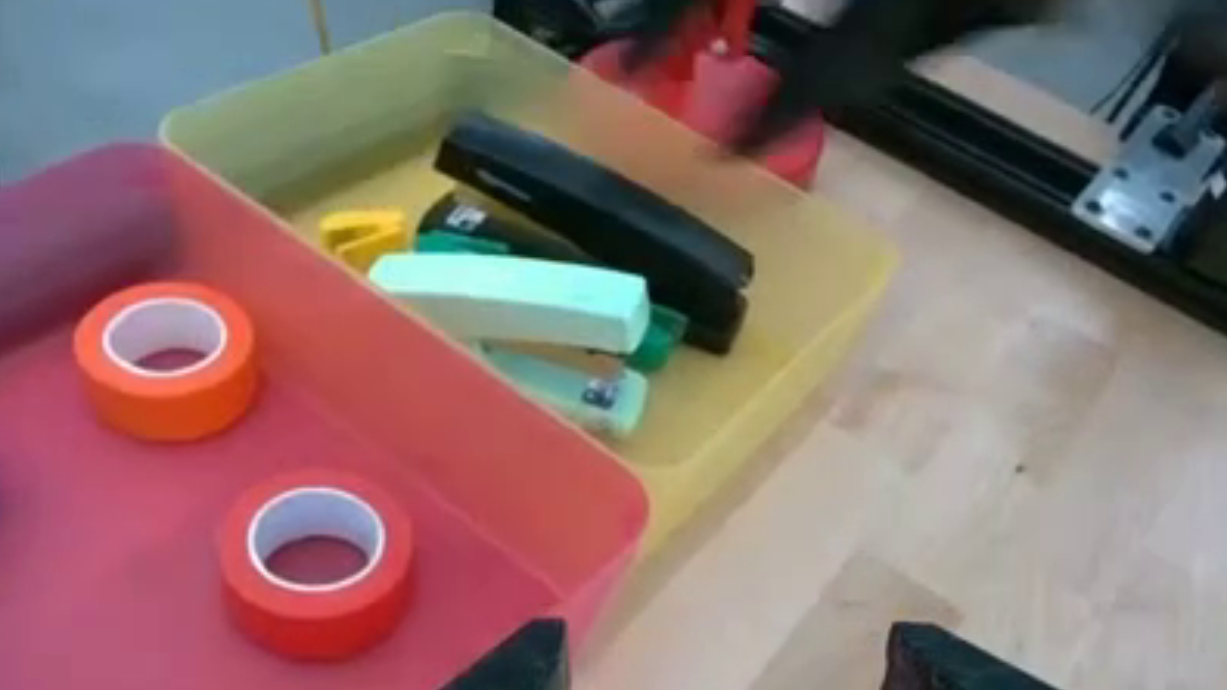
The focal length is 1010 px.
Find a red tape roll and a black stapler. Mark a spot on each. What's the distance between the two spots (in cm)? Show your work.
Red tape roll: at (318, 570), depth ≈ 34.6 cm
Black stapler: at (588, 209), depth ≈ 43.0 cm
Gap across the image ≈ 17.2 cm
Depth gap = 43.0 - 34.6 = 8.4 cm
Total distance = sqrt(gap across the image^2 + depth gap^2) = sqrt(17.2^2 + 8.4^2) = 19.1 cm
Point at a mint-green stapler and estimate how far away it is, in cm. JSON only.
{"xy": [507, 303], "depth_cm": 38.1}
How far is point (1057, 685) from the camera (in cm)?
37.4
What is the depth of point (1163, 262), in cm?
55.4
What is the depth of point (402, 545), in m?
0.332
